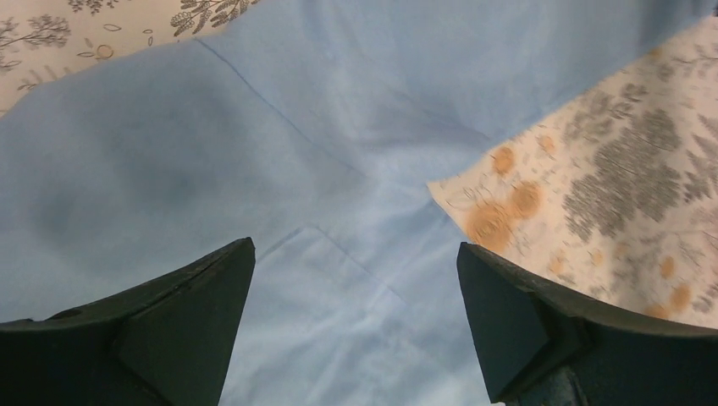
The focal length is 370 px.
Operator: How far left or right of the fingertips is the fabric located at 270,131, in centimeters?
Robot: 5.6cm to the left
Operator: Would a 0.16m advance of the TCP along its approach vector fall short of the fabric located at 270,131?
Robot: no
